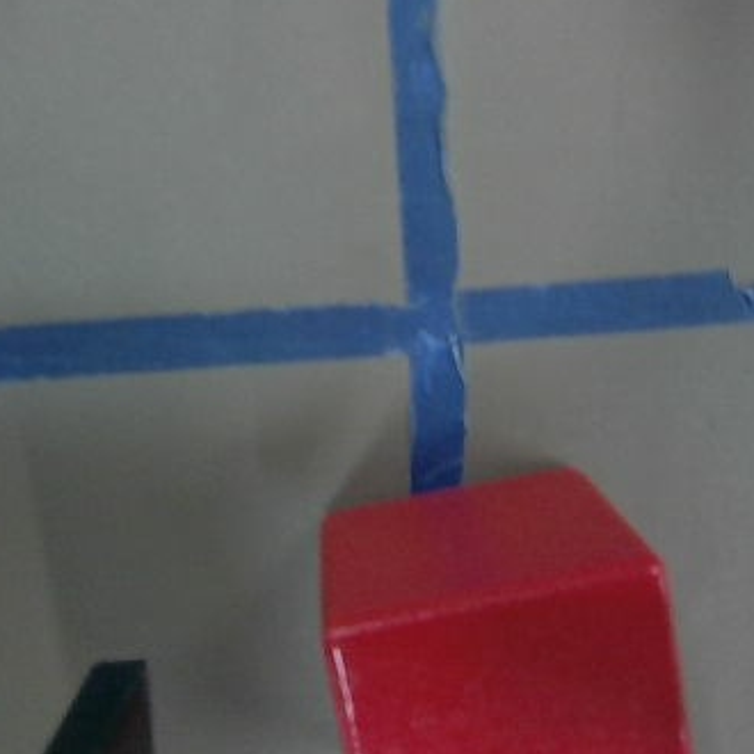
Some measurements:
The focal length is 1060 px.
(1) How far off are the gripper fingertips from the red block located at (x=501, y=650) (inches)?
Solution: Something like 0.3in.
